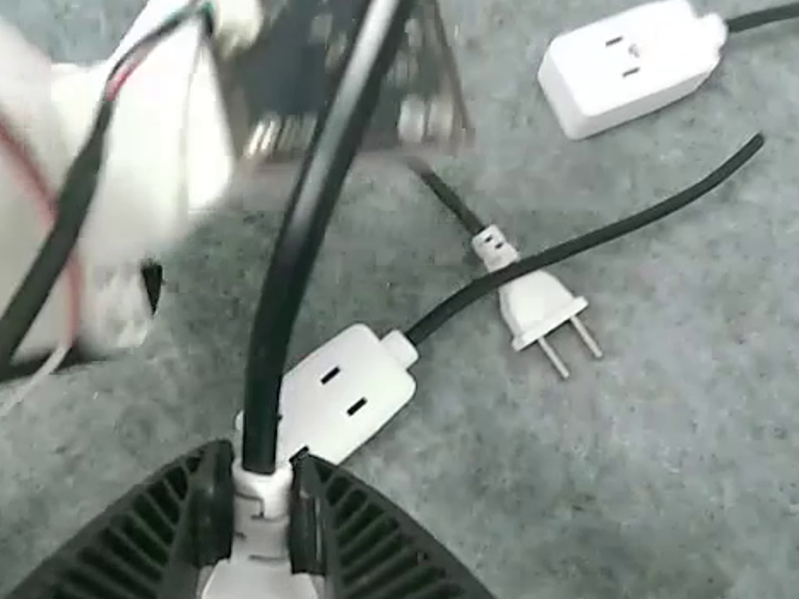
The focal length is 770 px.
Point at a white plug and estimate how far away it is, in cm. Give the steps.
Position in the image: (618, 69)
Edges: (547, 97), (725, 28)
Apparent size = √((725 − 547)² + (97 − 28)²) = 191 px
Real size ≈ 6.1 cm
Depth = focal length × real size / apparent size = 770 × 6.1 / 191 = 24.6 cm
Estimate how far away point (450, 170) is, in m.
0.262
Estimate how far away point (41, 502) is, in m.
0.239
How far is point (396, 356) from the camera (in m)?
0.234
